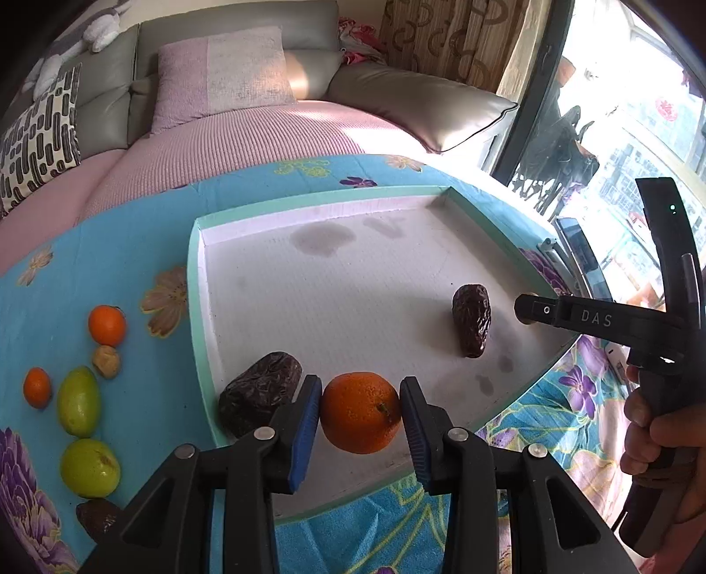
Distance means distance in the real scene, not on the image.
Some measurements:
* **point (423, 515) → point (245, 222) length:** 10.3 in
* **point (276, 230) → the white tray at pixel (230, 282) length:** 2.9 in
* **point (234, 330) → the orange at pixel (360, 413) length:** 4.5 in
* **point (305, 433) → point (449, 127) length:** 25.4 in
